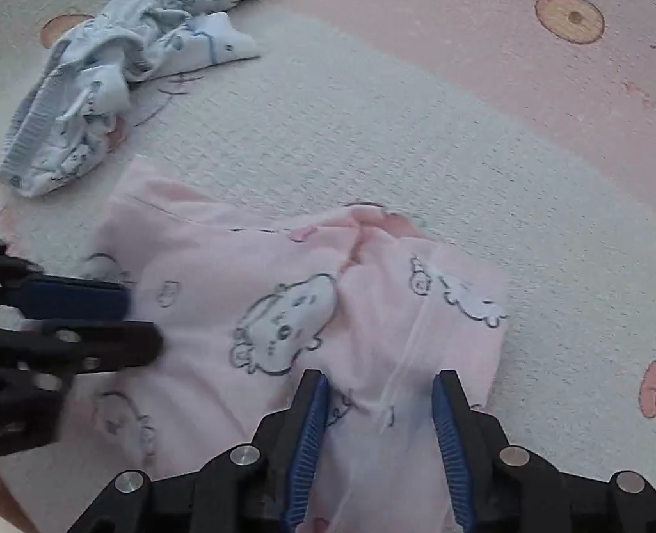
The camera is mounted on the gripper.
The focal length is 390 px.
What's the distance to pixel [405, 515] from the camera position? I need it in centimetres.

roughly 9.8 cm

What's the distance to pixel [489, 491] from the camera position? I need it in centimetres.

roughly 6.1 cm

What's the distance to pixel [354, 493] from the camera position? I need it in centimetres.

roughly 10.1 cm

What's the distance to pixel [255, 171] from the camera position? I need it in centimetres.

roughly 18.0 cm

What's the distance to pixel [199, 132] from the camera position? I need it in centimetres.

roughly 19.3 cm

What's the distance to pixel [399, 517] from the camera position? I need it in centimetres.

roughly 9.7 cm

